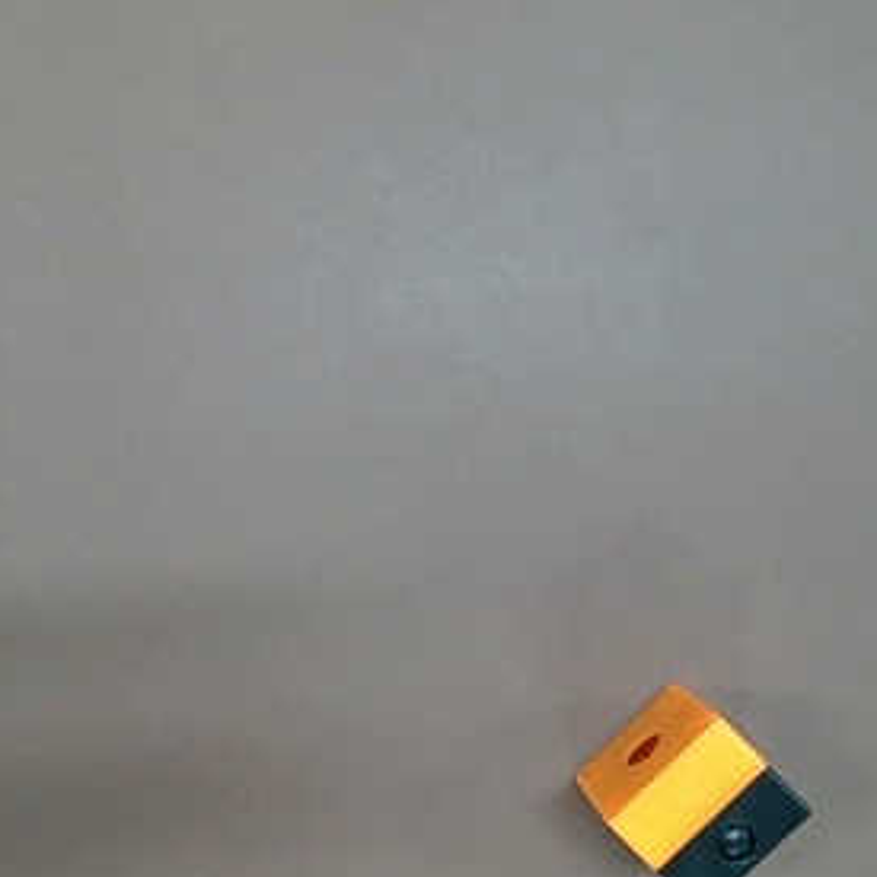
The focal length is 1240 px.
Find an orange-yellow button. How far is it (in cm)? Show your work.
Position in the image: (674, 766)
Edge pixels: (613, 829), (723, 719)
Span in the image = sqrt((723 - 613)^2 + (829 - 719)^2) = 156 px
Actual span: about 7.1 cm
Depth = focal length * actual span / span in the image = 1240 * 7.1 / 156 = 56.4 cm
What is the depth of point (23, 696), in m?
0.633
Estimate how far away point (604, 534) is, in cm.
62.0
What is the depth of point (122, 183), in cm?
59.9
